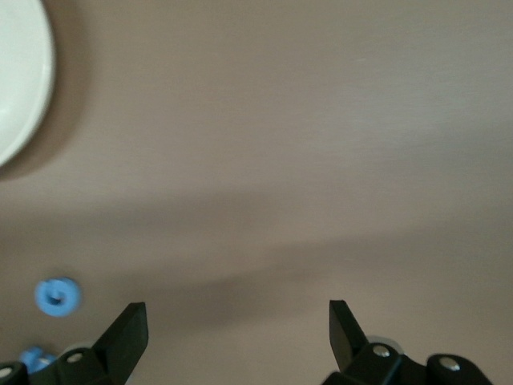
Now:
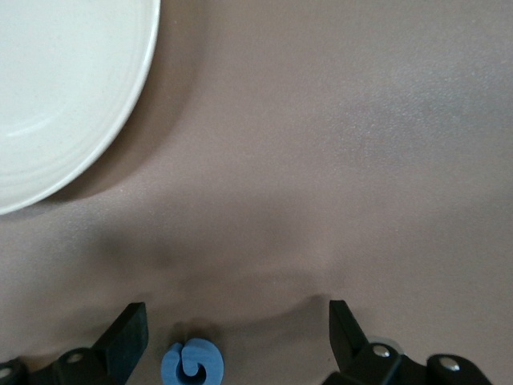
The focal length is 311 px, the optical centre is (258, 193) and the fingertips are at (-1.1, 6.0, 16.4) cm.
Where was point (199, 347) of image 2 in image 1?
[63, 282]
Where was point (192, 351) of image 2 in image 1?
[59, 284]
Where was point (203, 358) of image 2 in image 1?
[64, 288]
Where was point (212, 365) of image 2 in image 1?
[69, 293]
